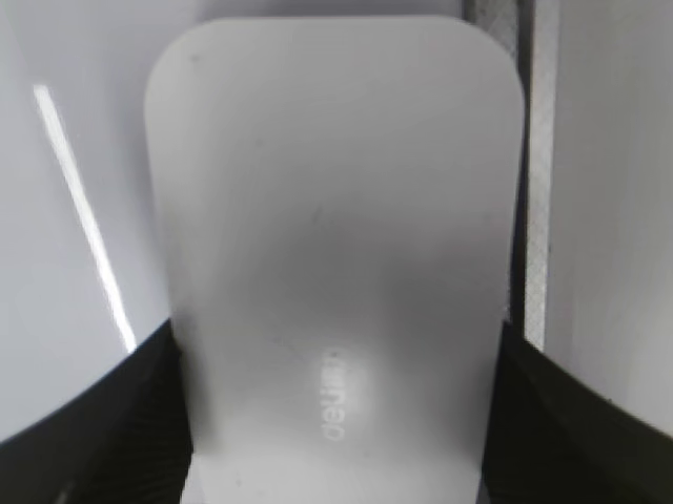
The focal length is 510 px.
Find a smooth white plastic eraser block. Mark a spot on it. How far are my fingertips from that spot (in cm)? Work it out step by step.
Where the fingertips would meet: at (333, 340), depth ~ 12.1 cm
Smooth white plastic eraser block: at (334, 252), depth ~ 9.0 cm
Forward = object depth - fingertip depth = 9.0 - 12.1 = -3.1 cm
Right of the fingertips ~ 0.0 cm
Down from the fingertips ~ -2.2 cm
Straight-line distance = sqrt(forward**2 + right**2 + down**2) = sqrt((-3.1)**2 + 0.0**2 + (-2.2)**2) = 3.8 cm
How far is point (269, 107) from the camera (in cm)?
8.3
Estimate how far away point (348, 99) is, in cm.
8.2
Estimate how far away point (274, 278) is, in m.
0.092
